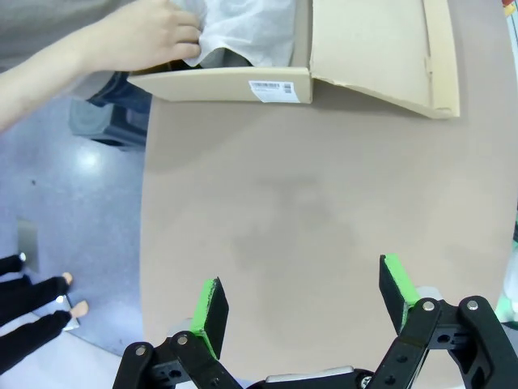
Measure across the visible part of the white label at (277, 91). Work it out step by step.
Actual size ≈ 5.1 cm
Edge pixels: (252, 91), (295, 91)
Size in pixels = 295 − 252 = 43 px
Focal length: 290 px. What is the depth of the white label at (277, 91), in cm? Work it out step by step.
Depth = focal length × actual size / size in pixels = 290 × 5.1 / 43 = 34.4 cm
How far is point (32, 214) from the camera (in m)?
1.554
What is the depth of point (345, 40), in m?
0.364
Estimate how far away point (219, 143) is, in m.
0.406
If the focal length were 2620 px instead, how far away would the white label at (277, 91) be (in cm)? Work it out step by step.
Depth = focal length × actual size / size in pixels = 2620 × 5.1 / 43 = 310.7 cm
